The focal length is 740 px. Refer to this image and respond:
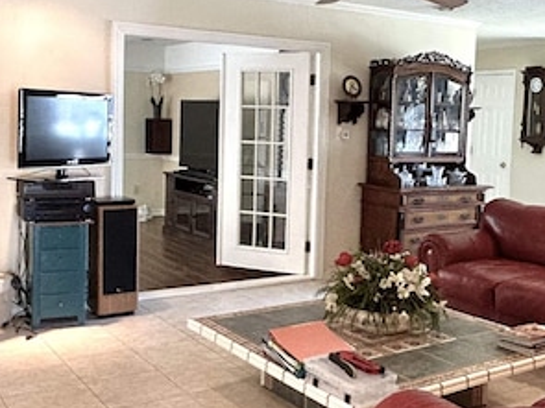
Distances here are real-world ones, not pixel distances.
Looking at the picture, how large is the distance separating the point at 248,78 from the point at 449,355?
157 inches

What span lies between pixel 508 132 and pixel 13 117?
5.96 meters

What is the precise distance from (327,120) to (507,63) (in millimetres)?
3631

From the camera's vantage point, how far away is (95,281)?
511 cm

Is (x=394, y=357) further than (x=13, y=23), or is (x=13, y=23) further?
(x=13, y=23)

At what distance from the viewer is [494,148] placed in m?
9.07

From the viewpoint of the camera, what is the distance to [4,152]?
16.4 feet

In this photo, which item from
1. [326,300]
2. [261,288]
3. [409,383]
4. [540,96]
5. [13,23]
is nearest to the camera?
[409,383]

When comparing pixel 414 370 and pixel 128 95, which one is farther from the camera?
pixel 128 95

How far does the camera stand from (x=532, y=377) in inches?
157

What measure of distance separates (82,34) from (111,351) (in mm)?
2197

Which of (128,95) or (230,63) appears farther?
(128,95)

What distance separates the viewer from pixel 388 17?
6.56 metres

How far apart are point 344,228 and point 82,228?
248 cm

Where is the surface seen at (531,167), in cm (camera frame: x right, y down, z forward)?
(304, -43, 851)

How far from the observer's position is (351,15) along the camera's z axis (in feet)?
20.8

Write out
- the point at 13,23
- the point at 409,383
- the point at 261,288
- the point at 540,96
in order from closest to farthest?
the point at 409,383 < the point at 13,23 < the point at 261,288 < the point at 540,96

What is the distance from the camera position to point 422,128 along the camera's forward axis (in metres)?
6.38

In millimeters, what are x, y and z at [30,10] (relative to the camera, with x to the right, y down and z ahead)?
(-1596, -1290, 4992)

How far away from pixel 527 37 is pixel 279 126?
3.47 metres

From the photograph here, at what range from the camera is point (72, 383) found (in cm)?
395

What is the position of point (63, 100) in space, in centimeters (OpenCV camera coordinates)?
(-136, -68, 495)

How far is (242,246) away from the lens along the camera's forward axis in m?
6.71
